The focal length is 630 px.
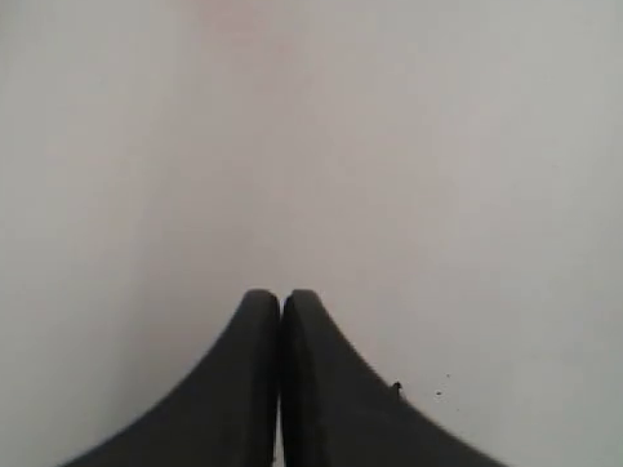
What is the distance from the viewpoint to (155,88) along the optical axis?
314mm

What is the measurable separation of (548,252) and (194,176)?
0.171m

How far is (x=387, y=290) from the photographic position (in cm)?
30.7

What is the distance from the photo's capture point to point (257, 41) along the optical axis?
0.306m

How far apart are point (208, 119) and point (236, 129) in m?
0.016

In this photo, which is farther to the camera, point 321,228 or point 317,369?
point 321,228

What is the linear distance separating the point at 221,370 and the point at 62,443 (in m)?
0.289

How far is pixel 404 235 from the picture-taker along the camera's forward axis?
11.99 inches

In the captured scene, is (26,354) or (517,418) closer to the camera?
(517,418)

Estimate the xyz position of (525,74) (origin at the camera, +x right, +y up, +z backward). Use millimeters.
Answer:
(98, 73, -295)

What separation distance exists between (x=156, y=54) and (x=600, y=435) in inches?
10.79

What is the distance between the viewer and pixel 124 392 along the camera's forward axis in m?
0.328

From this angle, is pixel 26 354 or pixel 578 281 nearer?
pixel 578 281

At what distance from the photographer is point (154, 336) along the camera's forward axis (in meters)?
0.323

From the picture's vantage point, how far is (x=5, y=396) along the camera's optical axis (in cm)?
33.7

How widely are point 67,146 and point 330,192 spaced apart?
13.9 centimetres

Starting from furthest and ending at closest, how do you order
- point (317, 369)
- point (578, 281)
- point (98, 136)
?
1. point (98, 136)
2. point (578, 281)
3. point (317, 369)

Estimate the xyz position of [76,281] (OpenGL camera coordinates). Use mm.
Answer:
(-122, -25, -327)

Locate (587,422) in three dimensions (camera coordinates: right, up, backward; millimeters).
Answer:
(123, -84, -302)

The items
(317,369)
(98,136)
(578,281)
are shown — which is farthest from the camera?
(98,136)

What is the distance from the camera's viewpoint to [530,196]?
0.298 metres

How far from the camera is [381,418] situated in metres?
0.075
